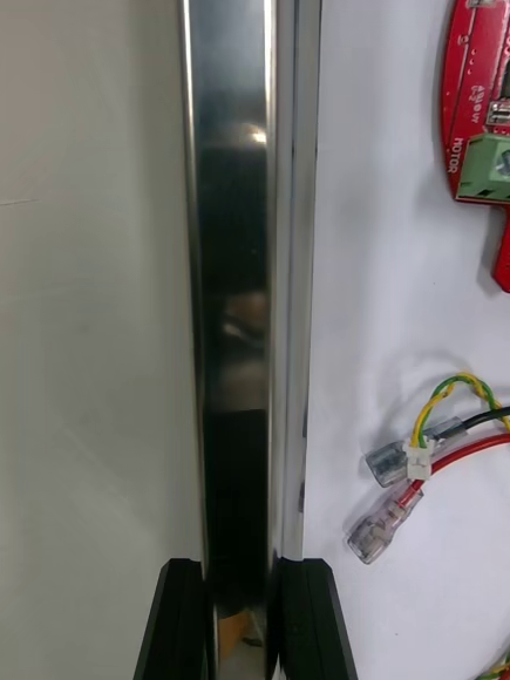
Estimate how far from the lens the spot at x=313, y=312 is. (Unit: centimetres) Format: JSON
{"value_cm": 9.4}

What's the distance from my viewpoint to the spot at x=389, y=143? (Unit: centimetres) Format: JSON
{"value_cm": 8.5}

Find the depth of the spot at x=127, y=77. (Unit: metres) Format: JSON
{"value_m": 0.080}

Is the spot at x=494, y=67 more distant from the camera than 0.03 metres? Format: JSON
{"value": true}

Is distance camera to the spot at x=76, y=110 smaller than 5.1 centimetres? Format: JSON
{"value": false}

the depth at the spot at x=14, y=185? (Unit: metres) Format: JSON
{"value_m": 0.083}

